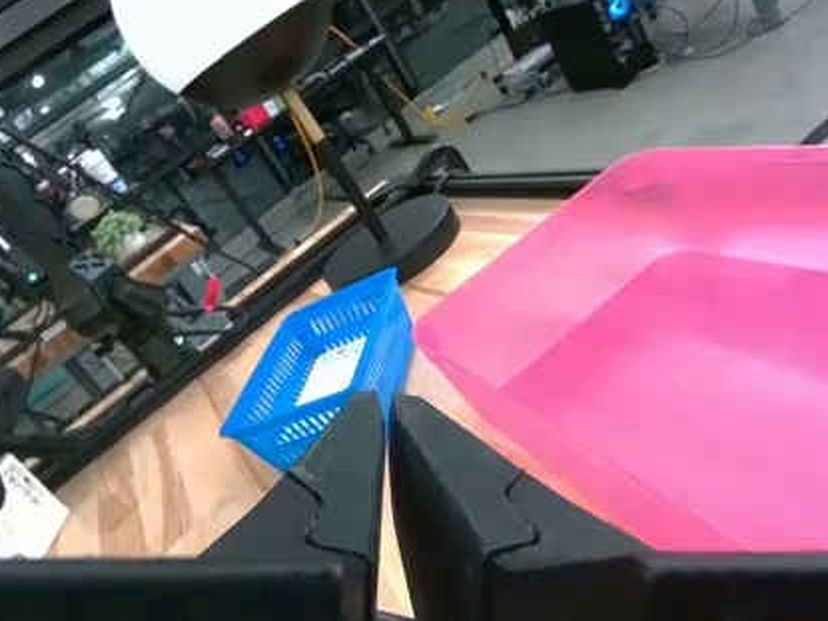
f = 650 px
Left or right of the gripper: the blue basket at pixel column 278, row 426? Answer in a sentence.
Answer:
Measured against the claw, the blue basket at pixel column 278, row 426 lies left.
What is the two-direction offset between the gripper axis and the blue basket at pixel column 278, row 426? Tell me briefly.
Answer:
Move the gripper 4.7 cm left and 15.9 cm down.
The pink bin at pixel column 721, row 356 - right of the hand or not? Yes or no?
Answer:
yes
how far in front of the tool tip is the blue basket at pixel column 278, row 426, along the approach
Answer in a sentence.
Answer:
Counting only the direction the gripper points, the blue basket at pixel column 278, row 426 is ahead of the jaw tips by 27.4 cm.
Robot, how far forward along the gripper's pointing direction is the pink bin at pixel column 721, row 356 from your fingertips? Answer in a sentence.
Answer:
The pink bin at pixel column 721, row 356 lies ahead of the gripper tips, along the gripper axis, by 19.5 cm.
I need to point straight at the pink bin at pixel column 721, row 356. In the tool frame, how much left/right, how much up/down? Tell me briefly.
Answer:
Move 17.9 cm right and 7.4 cm down.
